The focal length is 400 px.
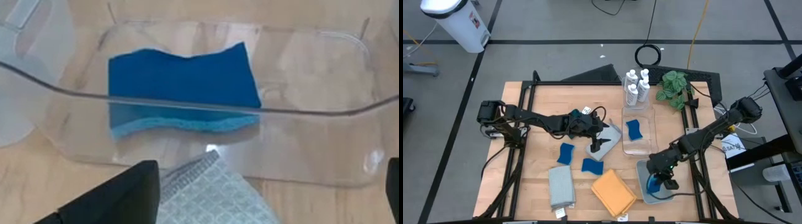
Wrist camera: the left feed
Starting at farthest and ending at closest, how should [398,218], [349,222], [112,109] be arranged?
[349,222] > [112,109] > [398,218]

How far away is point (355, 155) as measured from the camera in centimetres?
22.7

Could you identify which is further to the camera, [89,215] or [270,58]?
[270,58]

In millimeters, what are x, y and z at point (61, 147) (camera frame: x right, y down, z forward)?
(-93, 24, 279)

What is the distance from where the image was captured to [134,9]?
0.372 meters

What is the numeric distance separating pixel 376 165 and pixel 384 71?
10.1 centimetres

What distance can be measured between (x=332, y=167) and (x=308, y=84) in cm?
8.4

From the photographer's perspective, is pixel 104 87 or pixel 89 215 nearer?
pixel 89 215

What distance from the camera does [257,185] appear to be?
258 mm

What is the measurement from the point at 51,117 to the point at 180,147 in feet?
0.278

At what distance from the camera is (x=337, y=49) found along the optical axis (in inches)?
12.76

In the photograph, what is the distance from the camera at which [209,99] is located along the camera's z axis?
0.910 ft

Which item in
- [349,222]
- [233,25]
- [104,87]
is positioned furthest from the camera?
[233,25]

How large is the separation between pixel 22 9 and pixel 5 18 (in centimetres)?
1.9

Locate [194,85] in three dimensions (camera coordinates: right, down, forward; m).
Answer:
(-0.003, -0.019, 0.284)

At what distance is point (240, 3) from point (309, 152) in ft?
0.634

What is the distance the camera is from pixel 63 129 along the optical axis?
252 mm

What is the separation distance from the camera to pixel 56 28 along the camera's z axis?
302mm

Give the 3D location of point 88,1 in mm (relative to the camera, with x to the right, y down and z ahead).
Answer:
(-101, -101, 372)

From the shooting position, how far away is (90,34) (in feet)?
1.162

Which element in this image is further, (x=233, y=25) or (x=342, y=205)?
(x=233, y=25)

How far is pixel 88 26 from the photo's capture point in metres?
0.359

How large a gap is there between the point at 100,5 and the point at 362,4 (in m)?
0.242
